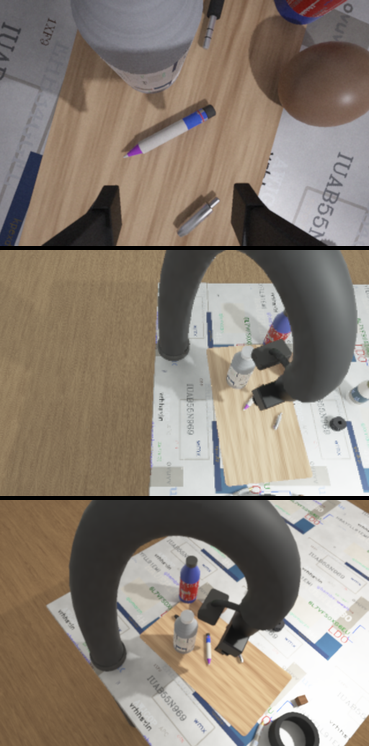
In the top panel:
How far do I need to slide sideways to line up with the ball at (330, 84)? 4.1 in to the right
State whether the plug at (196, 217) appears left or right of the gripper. right
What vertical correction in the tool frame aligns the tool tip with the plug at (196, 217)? 2.4 in down
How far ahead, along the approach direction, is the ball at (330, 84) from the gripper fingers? about 1.8 in
